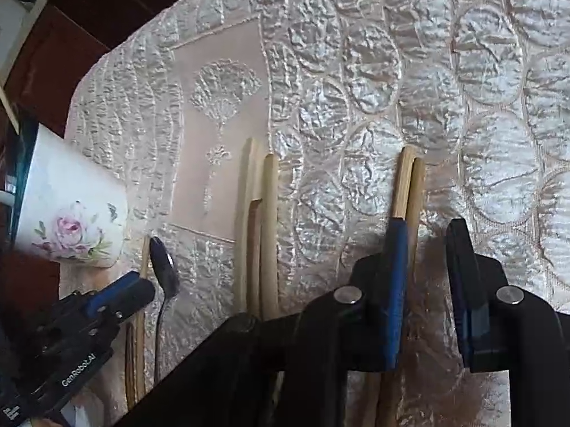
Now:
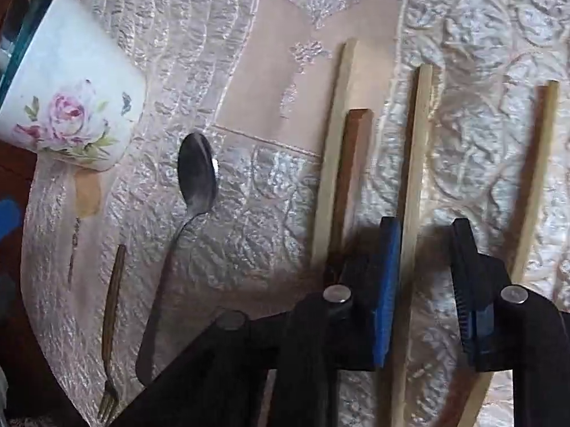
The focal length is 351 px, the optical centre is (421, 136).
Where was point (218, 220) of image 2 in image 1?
[182, 297]
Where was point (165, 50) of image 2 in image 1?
[133, 162]
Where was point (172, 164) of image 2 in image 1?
[149, 259]
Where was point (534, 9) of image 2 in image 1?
[365, 79]
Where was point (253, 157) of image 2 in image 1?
[194, 247]
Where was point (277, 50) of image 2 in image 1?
[199, 157]
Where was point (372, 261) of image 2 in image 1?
on the gripper
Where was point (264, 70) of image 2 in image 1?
[193, 176]
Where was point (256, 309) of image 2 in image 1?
hidden
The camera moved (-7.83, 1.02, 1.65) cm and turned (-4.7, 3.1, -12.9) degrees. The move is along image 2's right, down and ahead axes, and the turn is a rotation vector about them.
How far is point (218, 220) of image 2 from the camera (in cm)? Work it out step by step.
Same point in image 1: (182, 297)
Lens distortion: too large to triangulate
Depth by eye ≈ 14.7 cm
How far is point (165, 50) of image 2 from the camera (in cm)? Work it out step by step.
Same point in image 1: (133, 162)
Lens distortion: too large to triangulate
Depth by eye ≈ 20.8 cm
